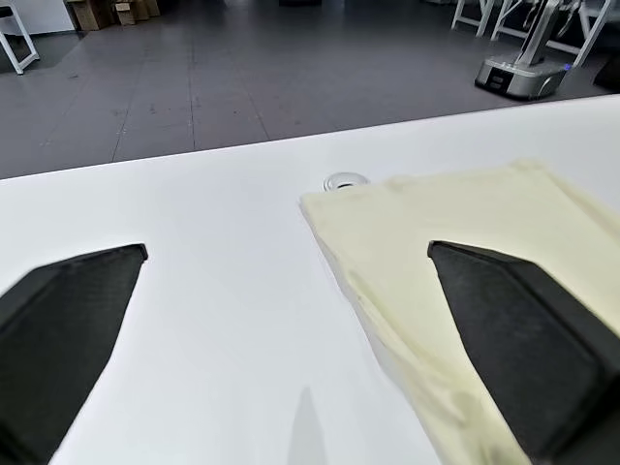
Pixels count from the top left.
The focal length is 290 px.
> Give me the range from the camera to point (580, 196). [centimetres] Just the number.
35.9
> For point (189, 337) and point (545, 450), whose distance to the camera is larger?
point (189, 337)
> the depth at point (420, 336), in centimetres? Just the number.
23.1
> What's the depth of point (71, 281) in this frame, in centimetres? Just the number.
6.8
> Range to point (502, 163), in centimetres? Just the number.
41.9
> I'd like the distance from the camera to point (383, 327). [centimetres] Just the number.
23.8
